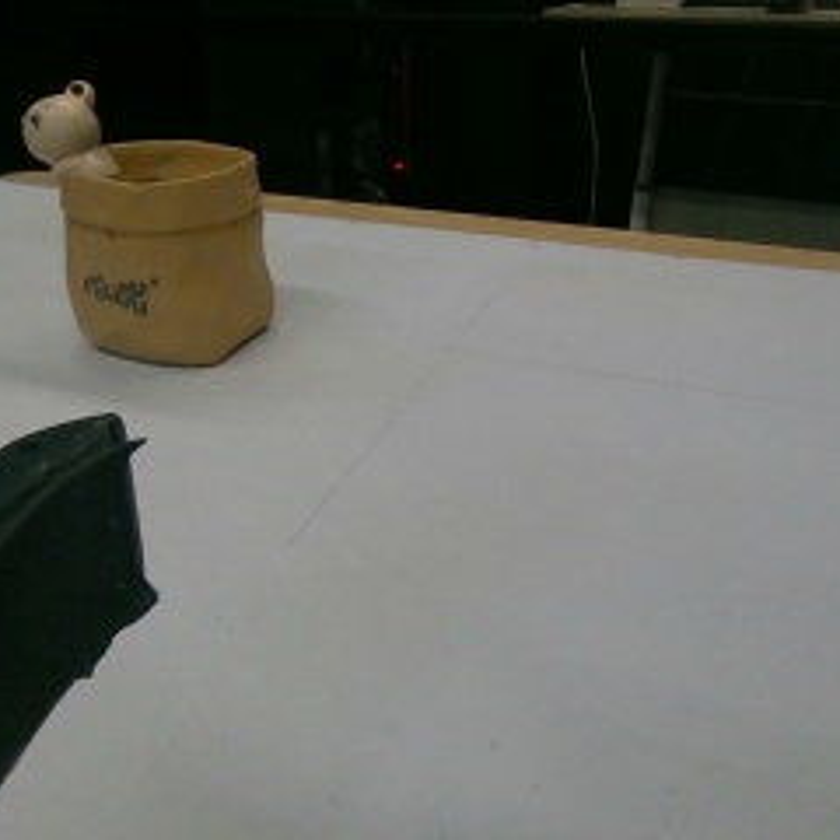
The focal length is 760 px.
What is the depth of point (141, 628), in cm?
19.5
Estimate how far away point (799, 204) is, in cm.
159.1
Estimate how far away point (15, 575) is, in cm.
6.7
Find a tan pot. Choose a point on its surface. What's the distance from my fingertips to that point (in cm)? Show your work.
Where the fingertips would meet: pixel (506, 464), depth ≈ 11.2 cm
Tan pot: pixel (166, 264), depth ≈ 29.4 cm
Ahead = object depth - fingertip depth = 29.4 - 11.2 = 18.2 cm
Right of the fingertips ≈ -11.7 cm
Down from the fingertips ≈ -6.7 cm
Straight-line distance = sqrt(ahead^2 + right^2 + down^2) = sqrt(18.2^2 + (-11.7)^2 + (-6.7)^2) = 22.6 cm
